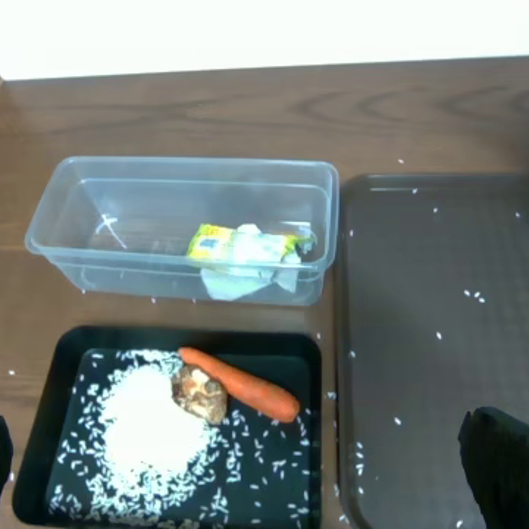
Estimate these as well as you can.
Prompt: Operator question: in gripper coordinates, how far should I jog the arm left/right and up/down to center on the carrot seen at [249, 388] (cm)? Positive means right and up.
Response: [1.1, -23.5]

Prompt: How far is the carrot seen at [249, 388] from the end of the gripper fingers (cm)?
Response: 37.2

